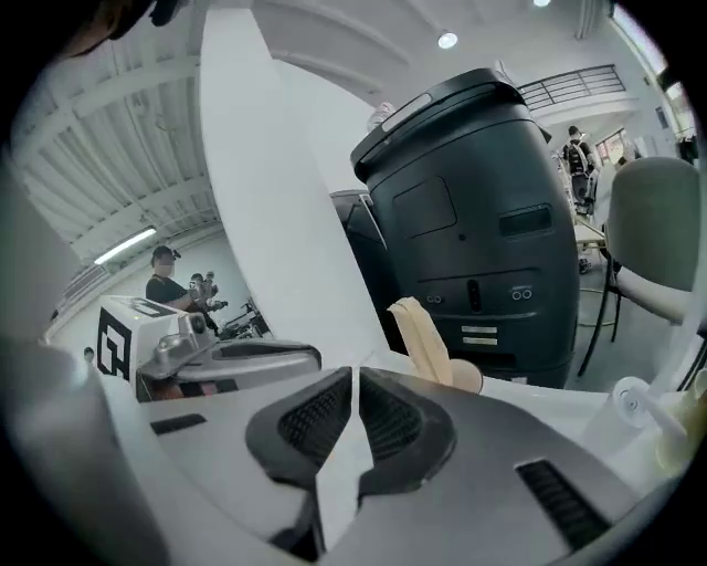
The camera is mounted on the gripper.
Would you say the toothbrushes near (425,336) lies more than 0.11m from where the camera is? Yes.
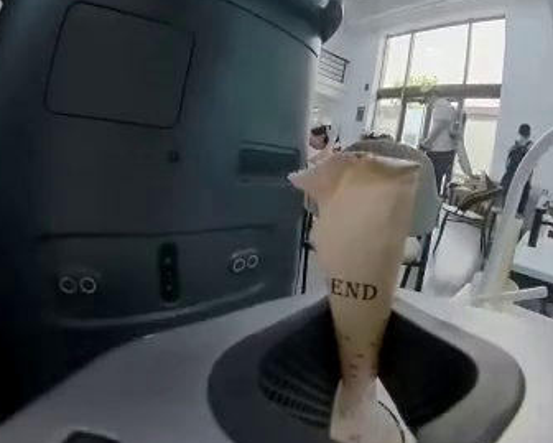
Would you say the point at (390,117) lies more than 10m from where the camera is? No.
